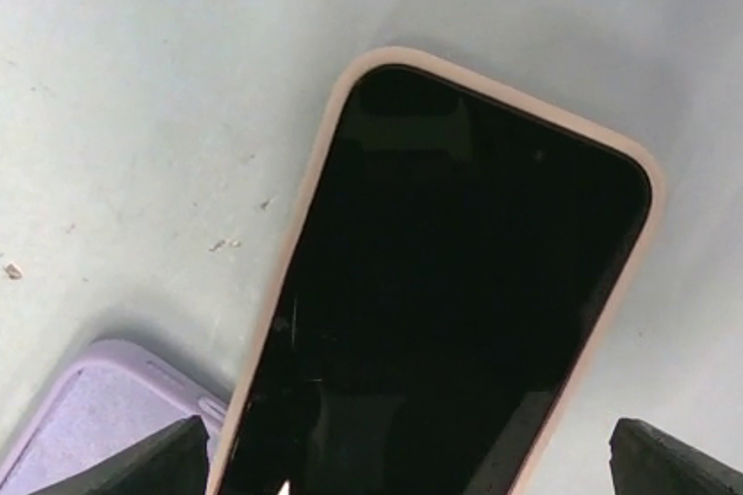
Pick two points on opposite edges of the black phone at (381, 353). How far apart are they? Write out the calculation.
Real size ~ 7.4 cm
Opposite edges: (264, 311), (554, 416)
Size in the image = sqrt((554 - 264)**2 + (416 - 311)**2) = 308 px
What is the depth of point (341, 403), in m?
0.169
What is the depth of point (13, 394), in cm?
19.6
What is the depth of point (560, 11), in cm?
14.7
